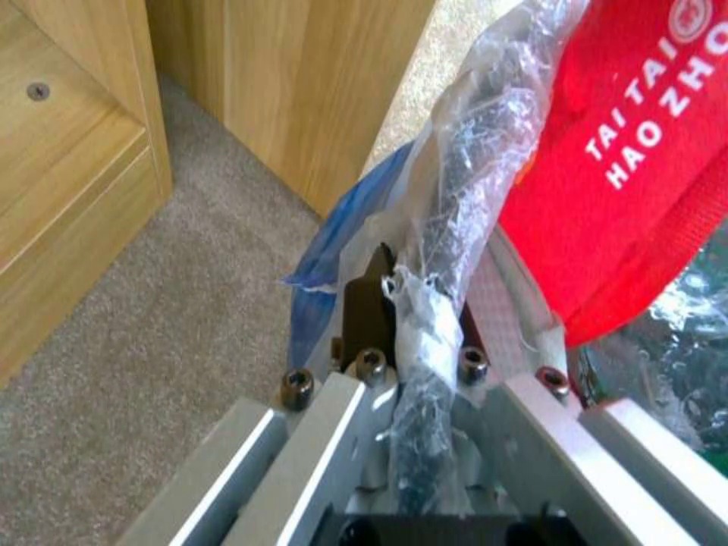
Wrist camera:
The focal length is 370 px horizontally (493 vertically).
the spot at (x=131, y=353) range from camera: 0.302 m
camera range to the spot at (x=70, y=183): 0.263 m
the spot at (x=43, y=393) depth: 0.271 m
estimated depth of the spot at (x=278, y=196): 0.387 m
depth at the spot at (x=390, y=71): 0.259 m
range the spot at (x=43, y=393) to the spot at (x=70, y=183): 0.119 m
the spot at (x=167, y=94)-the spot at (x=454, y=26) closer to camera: The spot at (x=167, y=94)
